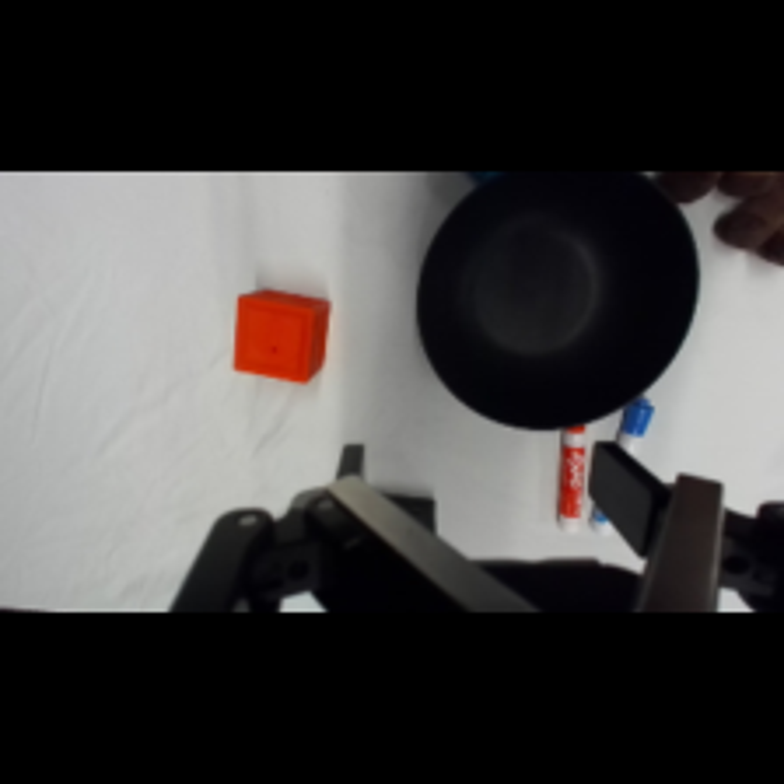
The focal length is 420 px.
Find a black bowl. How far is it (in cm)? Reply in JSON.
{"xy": [551, 299], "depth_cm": 32.6}
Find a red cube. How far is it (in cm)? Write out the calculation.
Location: (278, 337)
Endpoints: (276, 376), (286, 296)
Size in the image = √((286 - 276)² + (376 - 296)²) = 81 px
Physical size ≈ 5.8 cm
Distance = focal length · physical size / size in the image = 420 · 5.8 / 81 = 30.1 cm
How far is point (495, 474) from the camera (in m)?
0.375
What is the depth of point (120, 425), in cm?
38.7
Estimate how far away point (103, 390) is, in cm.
37.7
